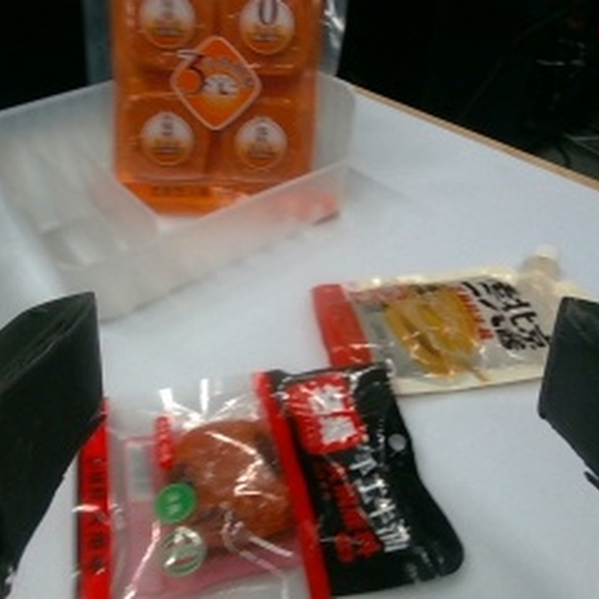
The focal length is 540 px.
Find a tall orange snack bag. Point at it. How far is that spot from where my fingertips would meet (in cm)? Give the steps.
Where the fingertips would meet: pixel (308, 330), depth ~ 11.2 cm
Tall orange snack bag: pixel (213, 56), depth ~ 37.5 cm
Ahead = object depth - fingertip depth = 37.5 - 11.2 = 26.3 cm
Right of the fingertips ~ -4.5 cm
Down from the fingertips ~ -17.5 cm
Total distance = sqrt(ahead**2 + right**2 + down**2) = sqrt(26.3**2 + (-4.5)**2 + (-17.5)**2) = 31.9 cm
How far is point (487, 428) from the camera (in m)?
0.27
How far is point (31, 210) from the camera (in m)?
0.40
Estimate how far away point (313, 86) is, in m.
0.39
